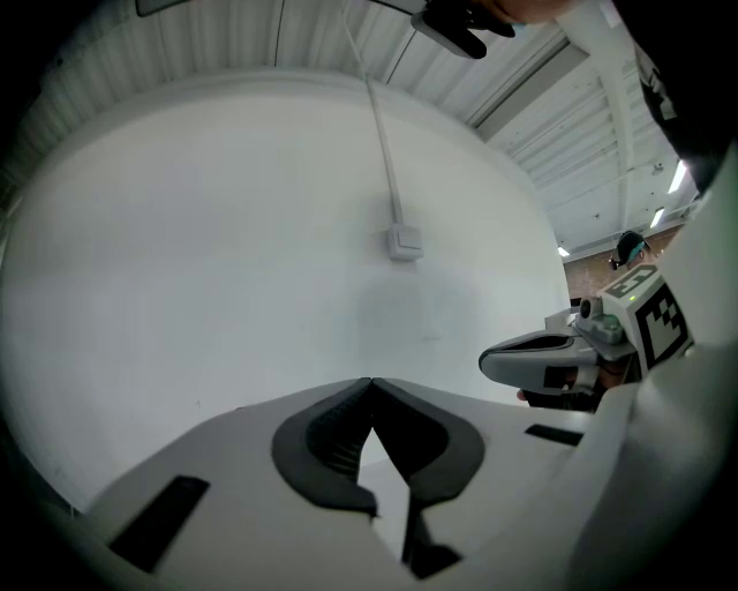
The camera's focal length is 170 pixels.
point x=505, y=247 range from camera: 677 mm
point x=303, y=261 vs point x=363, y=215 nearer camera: point x=303, y=261
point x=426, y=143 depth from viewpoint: 613 mm
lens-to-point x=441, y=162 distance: 618 mm
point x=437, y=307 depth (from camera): 479 mm
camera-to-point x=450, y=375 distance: 460 mm
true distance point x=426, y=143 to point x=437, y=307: 728 mm
